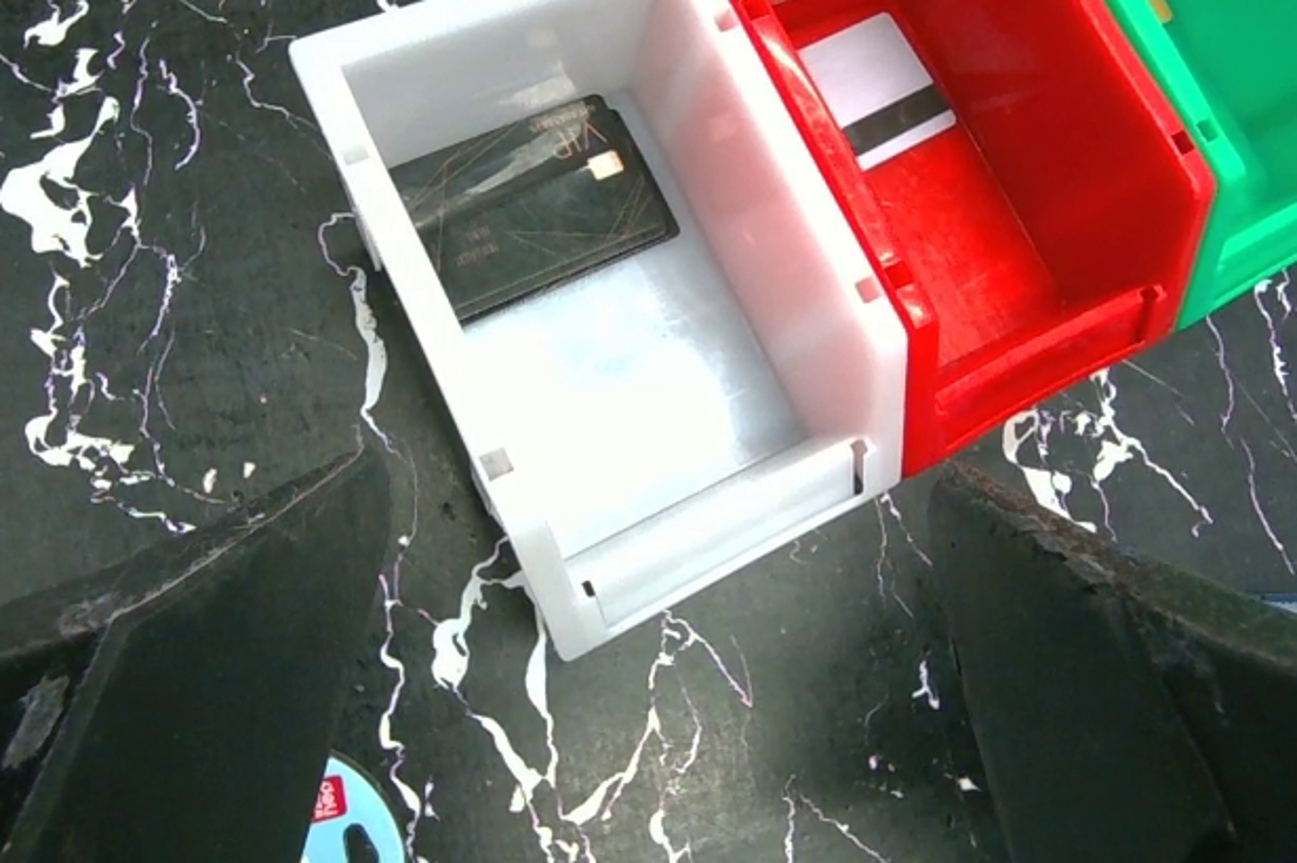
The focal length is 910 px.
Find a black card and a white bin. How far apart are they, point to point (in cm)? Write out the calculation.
Black card: at (535, 205), depth ≈ 31.6 cm
White bin: at (672, 394), depth ≈ 31.6 cm
Offset across the image ≈ 8.1 cm
Depth offset = 31.6 − 31.6 = 0.0 cm
Straight-line distance = √(offset across the image² + depth offset²) = √(8.1² + 0.0²) = 8.1 cm
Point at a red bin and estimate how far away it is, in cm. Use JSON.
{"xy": [1007, 156], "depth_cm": 34.8}
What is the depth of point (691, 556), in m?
0.267
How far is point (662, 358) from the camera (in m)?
0.318
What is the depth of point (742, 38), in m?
0.263
